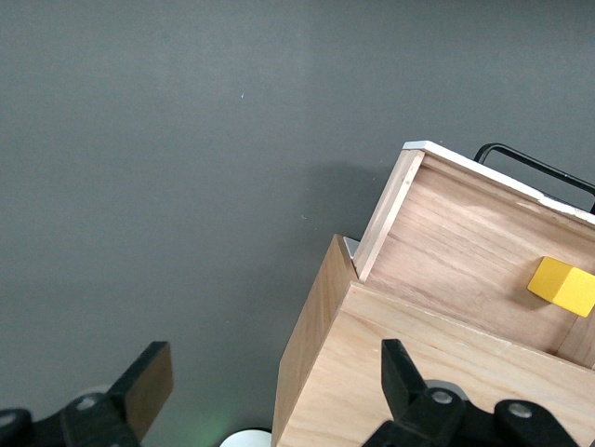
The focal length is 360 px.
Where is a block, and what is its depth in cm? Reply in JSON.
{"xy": [562, 286], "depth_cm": 40.0}
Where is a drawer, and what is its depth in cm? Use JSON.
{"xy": [465, 234], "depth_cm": 42.9}
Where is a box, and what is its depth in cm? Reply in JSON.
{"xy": [465, 361], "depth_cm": 39.0}
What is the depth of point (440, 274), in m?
0.441
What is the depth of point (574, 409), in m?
0.401
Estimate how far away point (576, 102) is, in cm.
52.2
